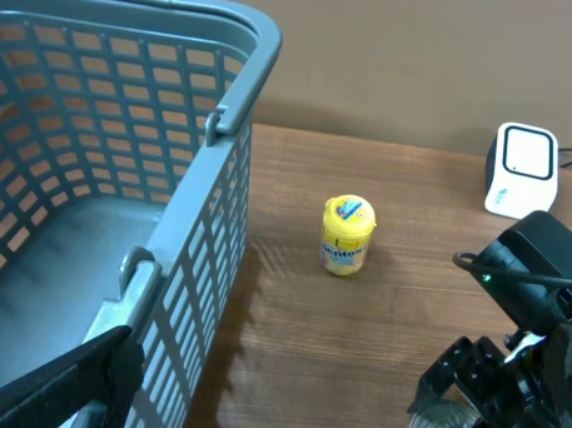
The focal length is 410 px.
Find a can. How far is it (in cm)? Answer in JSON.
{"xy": [348, 220], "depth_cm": 43.4}
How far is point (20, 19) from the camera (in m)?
0.35
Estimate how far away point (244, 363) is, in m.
0.41
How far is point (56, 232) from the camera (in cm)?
45.6
